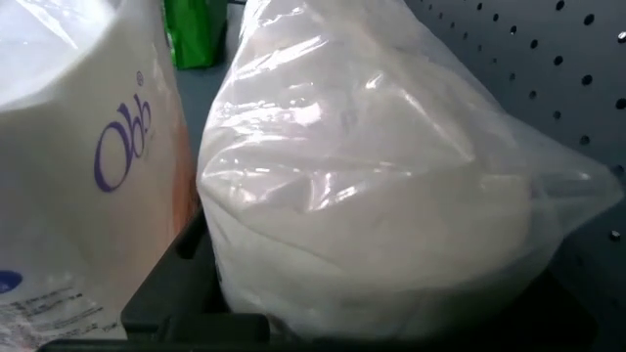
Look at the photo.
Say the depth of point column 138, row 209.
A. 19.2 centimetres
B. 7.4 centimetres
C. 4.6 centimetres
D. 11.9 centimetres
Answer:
D
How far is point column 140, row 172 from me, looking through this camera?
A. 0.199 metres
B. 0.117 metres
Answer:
B
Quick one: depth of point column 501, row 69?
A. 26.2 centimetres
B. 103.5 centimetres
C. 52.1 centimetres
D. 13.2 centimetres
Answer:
A
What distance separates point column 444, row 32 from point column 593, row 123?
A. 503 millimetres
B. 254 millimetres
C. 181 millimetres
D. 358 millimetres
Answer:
C
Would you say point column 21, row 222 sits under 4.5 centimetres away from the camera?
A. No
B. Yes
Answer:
A
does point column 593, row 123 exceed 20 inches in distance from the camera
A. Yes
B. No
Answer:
B
